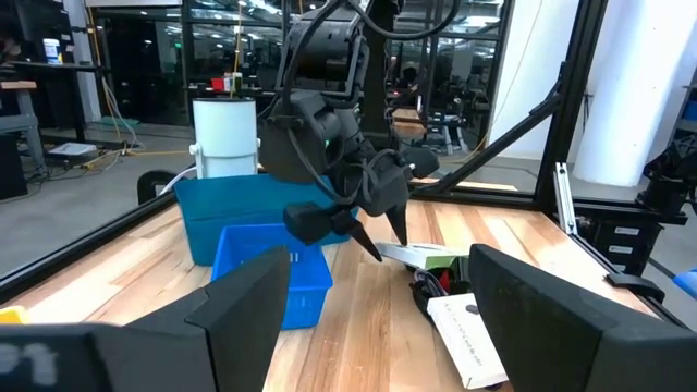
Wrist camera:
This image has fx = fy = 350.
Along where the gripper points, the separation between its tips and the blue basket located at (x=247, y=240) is thirty-one centimetres.
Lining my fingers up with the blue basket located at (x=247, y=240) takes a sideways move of fourteen centimetres to the left.
